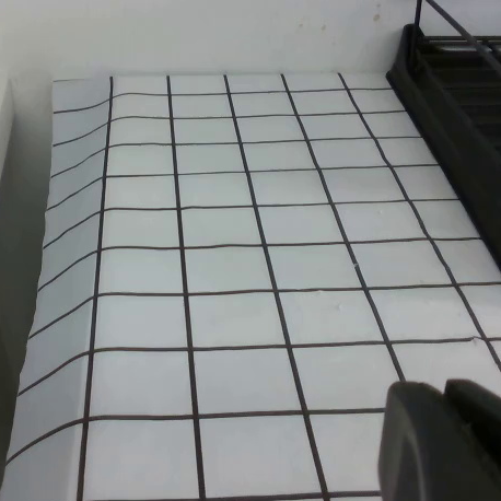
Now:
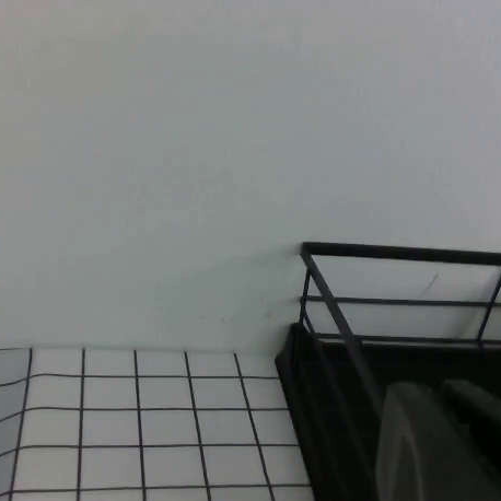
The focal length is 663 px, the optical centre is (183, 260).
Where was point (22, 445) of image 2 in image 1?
[111, 154]
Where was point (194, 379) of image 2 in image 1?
[292, 99]
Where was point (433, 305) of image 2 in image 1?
out of view
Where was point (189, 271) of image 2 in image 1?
out of view
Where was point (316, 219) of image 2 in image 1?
out of view
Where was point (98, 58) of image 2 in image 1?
out of view
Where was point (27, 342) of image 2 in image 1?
[107, 71]
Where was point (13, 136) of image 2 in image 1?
out of view
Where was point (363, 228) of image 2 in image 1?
out of view
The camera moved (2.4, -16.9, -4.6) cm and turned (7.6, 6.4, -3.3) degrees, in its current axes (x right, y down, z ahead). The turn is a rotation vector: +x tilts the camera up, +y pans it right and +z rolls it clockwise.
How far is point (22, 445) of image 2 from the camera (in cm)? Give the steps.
Same point in image 1: (111, 154)
Lens distortion: small
Without the rotation = (111, 154) rotated by (-7.6, -6.4, 3.3) degrees = (40, 236)
Parallax in y = 236 − 445 = -209 px
Pixels from centre = 236 − 260 = -24 px
Depth = (focal length × move down − pixels from centre × move ahead) ÷ parallax = (663 × (-16.9) − (-24) × (-4.6)) ÷ (-209) = (-11204.7 − 110.4) ÷ (-209) = -11315.1 ÷ (-209) = 54.1 cm
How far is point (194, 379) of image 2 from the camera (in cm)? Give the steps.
Same point in image 1: (292, 99)
Lens distortion: small
Without the rotation = (292, 99) rotated by (-7.6, -6.4, 3.3) degrees = (222, 195)
Parallax in y = 195 − 379 = -184 px
Pixels from centre = 195 − 260 = -65 px
Depth = (focal length × move down − pixels from centre × move ahead) ÷ parallax = (663 × (-16.9) − (-65) × (-4.6)) ÷ (-184) = (-11204.7 − 299) ÷ (-184) = -11503.7 ÷ (-184) = 62.5 cm
